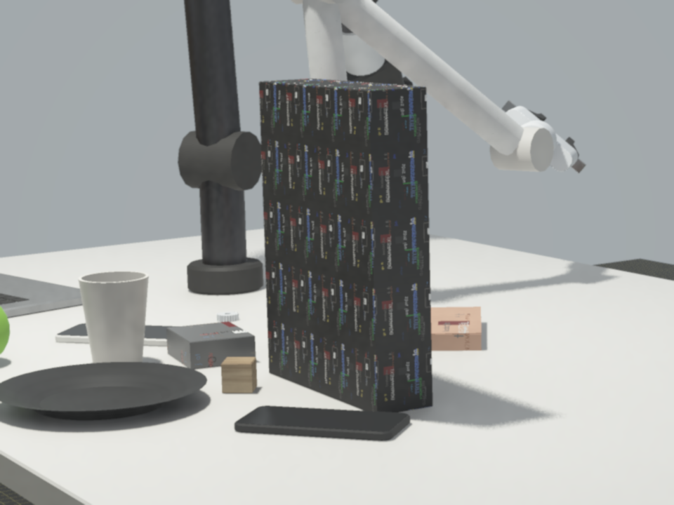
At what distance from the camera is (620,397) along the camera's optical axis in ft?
5.313

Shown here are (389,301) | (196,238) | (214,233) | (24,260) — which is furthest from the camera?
(196,238)

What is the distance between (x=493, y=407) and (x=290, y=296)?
236 millimetres

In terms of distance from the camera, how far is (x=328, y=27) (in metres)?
1.989

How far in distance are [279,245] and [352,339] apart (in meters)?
0.155

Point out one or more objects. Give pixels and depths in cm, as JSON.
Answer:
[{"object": "gear", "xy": [227, 316], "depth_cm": 202.9}, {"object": "box", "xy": [348, 240], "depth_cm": 158.9}]

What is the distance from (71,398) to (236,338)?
21.0cm

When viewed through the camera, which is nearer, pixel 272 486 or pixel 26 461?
pixel 272 486

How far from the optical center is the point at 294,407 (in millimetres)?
1583

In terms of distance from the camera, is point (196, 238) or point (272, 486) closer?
point (272, 486)

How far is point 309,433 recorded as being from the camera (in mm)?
1509

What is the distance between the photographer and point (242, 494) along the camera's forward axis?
52.98 inches

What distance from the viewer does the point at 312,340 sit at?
5.480ft

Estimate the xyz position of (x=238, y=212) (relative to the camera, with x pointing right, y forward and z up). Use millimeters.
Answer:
(-124, 2213, 51)

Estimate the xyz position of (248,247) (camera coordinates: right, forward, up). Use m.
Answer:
(-0.130, 2.595, 0.008)

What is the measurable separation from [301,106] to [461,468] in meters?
0.412

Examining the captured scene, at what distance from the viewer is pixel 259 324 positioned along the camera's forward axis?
2011 mm

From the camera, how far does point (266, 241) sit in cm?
173.4
